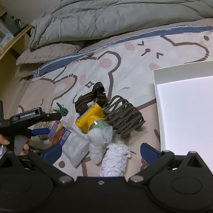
If I'm looking through this camera, how far away is the yellow headlamp @ [90, 118]?
=> 282 millimeters.
The white box @ [194, 118] to the yellow headlamp @ [90, 118], how far?
=> 234 millimeters.
Check: the surface at [189, 95] nearer than 130 millimeters to camera?
=> No.
Which is the more faraway one, the surface at [39, 31] or the white box @ [194, 118]?
=> The surface at [39, 31].
